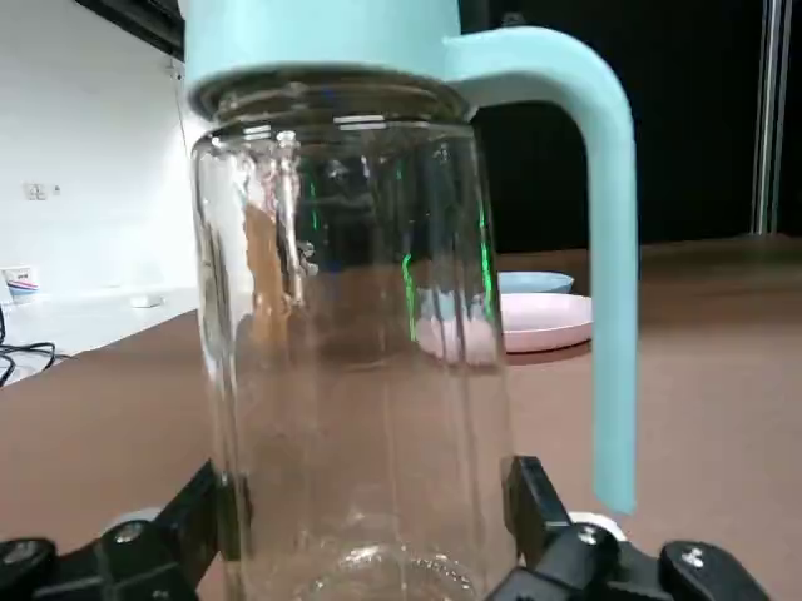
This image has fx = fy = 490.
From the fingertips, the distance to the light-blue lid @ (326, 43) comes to 120 millimetres.
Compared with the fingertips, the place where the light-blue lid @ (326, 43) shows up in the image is higher.
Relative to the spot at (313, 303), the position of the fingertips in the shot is lower.
